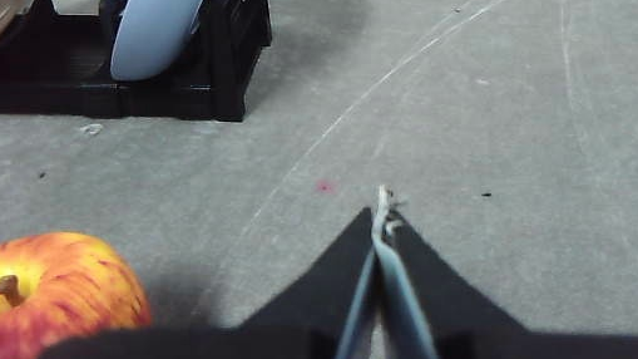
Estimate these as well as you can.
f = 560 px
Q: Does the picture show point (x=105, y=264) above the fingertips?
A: No.
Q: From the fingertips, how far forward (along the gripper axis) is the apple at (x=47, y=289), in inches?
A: Close to 1.2 in.
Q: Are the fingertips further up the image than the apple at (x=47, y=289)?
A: Yes.
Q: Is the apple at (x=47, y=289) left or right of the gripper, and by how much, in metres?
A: For the apple at (x=47, y=289): 0.104 m left.
